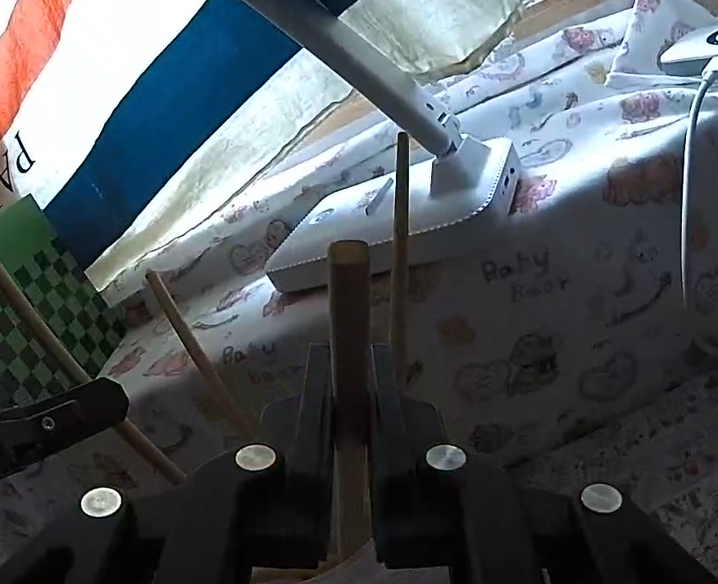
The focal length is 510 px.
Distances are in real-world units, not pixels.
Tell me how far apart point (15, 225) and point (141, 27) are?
0.162 metres

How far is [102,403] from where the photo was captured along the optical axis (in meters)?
0.171

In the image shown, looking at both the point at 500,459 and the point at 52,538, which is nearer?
the point at 52,538

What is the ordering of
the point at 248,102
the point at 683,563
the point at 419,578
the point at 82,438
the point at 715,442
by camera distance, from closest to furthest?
the point at 683,563
the point at 82,438
the point at 419,578
the point at 715,442
the point at 248,102

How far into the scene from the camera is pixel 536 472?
0.868 ft

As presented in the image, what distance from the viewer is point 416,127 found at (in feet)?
0.675

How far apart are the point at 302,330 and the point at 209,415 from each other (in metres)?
0.077

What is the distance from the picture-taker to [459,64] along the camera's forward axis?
0.565 ft

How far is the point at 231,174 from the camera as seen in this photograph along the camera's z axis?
31.9 centimetres

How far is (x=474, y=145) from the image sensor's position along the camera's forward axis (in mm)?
224

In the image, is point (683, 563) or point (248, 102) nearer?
point (683, 563)

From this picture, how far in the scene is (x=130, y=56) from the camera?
279mm

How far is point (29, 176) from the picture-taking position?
0.338 m

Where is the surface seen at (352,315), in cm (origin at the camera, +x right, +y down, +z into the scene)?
(-0.1, 0.4, 9.3)

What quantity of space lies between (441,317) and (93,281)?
0.279 m

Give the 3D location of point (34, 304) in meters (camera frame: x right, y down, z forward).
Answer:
(-0.214, 0.015, 0.284)

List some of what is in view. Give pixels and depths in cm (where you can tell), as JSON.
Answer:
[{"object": "pale stick", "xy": [53, 339]}, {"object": "white cup", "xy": [349, 577], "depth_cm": 15.7}, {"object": "thick wooden handle", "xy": [349, 316], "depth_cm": 9.4}]

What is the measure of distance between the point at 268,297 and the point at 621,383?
0.204 m
